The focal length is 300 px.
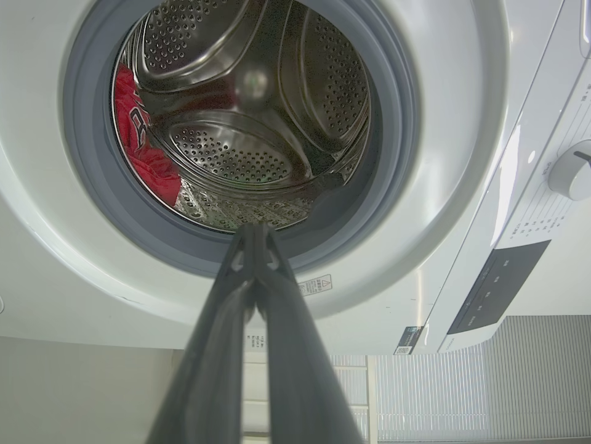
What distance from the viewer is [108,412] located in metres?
0.898

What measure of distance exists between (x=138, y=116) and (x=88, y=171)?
0.181 m

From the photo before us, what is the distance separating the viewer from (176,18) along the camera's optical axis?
547 mm

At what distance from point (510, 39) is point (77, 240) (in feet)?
1.575

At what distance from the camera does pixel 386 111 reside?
28.7 centimetres

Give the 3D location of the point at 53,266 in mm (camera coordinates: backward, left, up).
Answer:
(-345, 299, -56)

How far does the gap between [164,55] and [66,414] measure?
2.921 ft

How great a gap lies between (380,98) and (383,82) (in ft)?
0.051

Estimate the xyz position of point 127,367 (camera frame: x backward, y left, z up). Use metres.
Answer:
(-1.020, 0.592, -0.516)

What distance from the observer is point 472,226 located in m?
0.348

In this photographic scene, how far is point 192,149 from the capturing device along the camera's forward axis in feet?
2.303

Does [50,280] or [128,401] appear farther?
[128,401]

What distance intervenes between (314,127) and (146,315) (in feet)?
1.653

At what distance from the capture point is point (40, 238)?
0.322 metres

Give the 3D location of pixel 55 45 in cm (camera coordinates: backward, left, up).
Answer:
(-23.5, 20.9, 15.5)

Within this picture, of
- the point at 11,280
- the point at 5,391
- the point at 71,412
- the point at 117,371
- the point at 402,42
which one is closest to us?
the point at 402,42

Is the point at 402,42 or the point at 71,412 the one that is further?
the point at 71,412

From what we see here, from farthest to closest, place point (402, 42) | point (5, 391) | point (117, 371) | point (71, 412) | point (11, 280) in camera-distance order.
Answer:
point (117, 371) → point (71, 412) → point (5, 391) → point (11, 280) → point (402, 42)

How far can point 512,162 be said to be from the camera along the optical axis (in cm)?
31.1

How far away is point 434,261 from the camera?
0.371 metres

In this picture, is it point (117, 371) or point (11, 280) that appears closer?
point (11, 280)

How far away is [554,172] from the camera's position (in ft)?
1.033

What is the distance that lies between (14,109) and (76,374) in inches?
30.25
